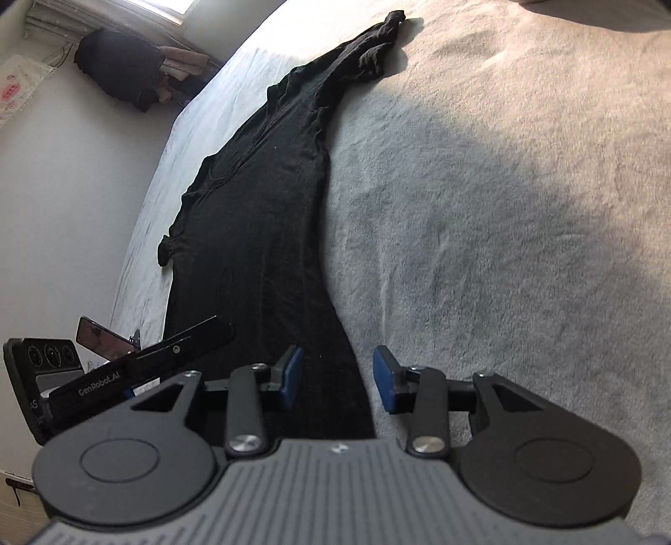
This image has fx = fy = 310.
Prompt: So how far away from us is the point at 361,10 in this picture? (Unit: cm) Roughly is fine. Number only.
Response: 35

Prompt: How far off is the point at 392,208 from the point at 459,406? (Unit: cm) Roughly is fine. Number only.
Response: 14

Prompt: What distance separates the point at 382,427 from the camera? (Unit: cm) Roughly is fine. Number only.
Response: 15

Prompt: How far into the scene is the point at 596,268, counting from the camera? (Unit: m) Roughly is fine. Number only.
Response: 0.10

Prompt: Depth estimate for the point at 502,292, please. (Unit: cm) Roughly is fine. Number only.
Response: 13

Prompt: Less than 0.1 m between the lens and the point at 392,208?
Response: No.

